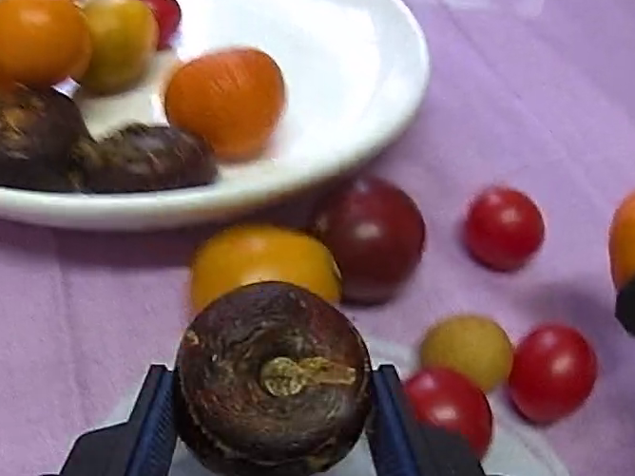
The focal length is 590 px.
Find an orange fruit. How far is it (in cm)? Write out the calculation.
Position in the image: (265, 265)
Opposite edges: (190, 270), (335, 261)
Apparent size = √((335 - 190)² + (270 - 261)²) = 145 px
Real size ≈ 4.0 cm
Distance from the camera = focal length · real size / apparent size = 590 · 4.0 / 145 = 16.3 cm
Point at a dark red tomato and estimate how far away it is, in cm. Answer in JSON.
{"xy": [374, 237], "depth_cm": 17.3}
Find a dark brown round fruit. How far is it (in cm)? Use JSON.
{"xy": [273, 384], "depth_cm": 11.0}
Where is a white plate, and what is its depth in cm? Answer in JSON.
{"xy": [327, 31], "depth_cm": 28.6}
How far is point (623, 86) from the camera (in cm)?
31.8
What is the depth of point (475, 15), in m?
0.336
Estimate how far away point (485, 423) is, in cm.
14.5
